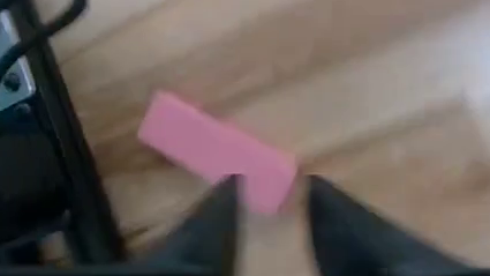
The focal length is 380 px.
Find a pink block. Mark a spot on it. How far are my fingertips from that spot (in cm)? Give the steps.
Where the fingertips would meet: at (276, 193), depth ≈ 11.0 cm
Pink block: at (200, 142), depth ≈ 17.6 cm
Ahead = object depth − fingertip depth = 17.6 − 11.0 = 6.6 cm
Right of the fingertips ≈ -3.0 cm
Down from the fingertips ≈ -1.2 cm
Distance = √(ahead² + right² + down²) = √(6.6² + (-3.0)² + (-1.2)²) = 7.3 cm
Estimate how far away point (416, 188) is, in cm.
16.8
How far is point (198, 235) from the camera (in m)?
0.068
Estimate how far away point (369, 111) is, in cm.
17.1
